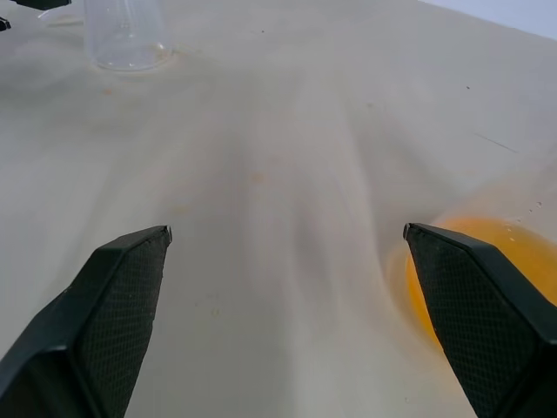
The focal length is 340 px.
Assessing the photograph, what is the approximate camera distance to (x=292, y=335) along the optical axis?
168mm

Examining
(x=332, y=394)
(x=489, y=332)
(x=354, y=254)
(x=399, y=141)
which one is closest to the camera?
(x=489, y=332)

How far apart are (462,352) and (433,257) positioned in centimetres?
2.3

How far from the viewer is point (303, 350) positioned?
16.3 centimetres

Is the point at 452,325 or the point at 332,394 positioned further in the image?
the point at 332,394

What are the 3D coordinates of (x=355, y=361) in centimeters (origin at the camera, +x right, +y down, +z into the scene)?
(3.8, 7.2, 15.9)

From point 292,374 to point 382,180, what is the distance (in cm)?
15.3

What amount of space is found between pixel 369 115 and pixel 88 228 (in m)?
0.245

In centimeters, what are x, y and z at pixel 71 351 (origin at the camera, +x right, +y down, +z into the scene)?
(-3.3, 2.3, 5.5)

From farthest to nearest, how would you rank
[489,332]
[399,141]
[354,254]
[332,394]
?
1. [399,141]
2. [354,254]
3. [332,394]
4. [489,332]

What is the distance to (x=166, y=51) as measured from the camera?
1.148ft

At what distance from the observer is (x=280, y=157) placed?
10.27 inches

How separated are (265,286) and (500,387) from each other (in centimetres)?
13.5

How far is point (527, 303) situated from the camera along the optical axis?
0.060 m

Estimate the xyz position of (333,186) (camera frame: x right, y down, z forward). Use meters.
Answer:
(0.043, -0.016, 0.244)

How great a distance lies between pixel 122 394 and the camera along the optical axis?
6.9 centimetres

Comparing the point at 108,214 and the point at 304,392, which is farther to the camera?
the point at 108,214

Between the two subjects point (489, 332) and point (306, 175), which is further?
point (306, 175)

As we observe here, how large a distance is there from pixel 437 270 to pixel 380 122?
244 millimetres

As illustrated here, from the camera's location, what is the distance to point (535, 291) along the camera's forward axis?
0.062 metres

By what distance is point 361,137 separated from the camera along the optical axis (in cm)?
28.6

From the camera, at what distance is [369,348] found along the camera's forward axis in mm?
164

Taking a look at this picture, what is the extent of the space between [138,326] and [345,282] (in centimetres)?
13.6
